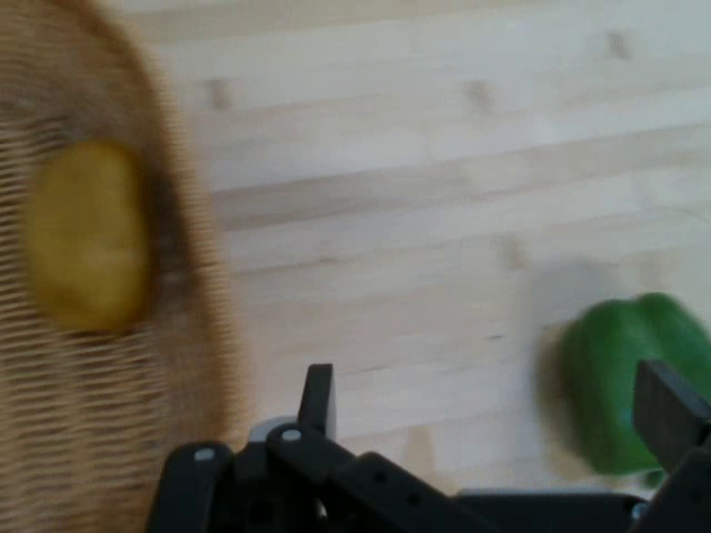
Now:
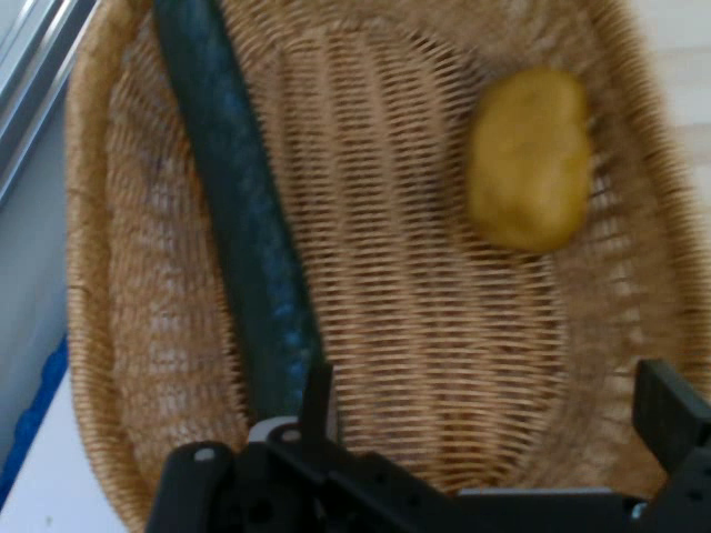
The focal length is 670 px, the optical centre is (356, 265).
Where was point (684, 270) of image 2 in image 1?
[216, 346]
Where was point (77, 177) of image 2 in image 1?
out of view
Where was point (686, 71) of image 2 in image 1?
[278, 133]
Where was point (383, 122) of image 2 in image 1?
out of view
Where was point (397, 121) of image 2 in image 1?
out of view
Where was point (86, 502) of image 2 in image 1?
out of view
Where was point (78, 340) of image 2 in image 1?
out of view
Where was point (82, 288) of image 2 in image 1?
out of view
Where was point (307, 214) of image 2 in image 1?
out of view
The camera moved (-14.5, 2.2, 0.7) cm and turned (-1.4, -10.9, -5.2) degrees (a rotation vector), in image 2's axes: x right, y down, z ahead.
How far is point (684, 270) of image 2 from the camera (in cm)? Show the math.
Same point in image 1: (216, 346)
Lens distortion: small
Corrected for the turn = (216, 346) rotated by (1.4, 10.9, 5.2) degrees = (340, 321)
Shift in x = 340 - 684 = -344 px
Pixels from centre = 340 - 356 = -16 px
Depth = (focal length × move right - pixels from centre × move ahead) / shift = (670 × (-14.5) - (-16) × 0.7) / (-344) = (-9715 - (-11.2)) / (-344) = -9703.8 / (-344) = 28.2 cm
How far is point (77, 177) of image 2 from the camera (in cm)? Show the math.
Same point in image 1: out of view, so can't triangulate
Estimated depth ≈ 30.5 cm
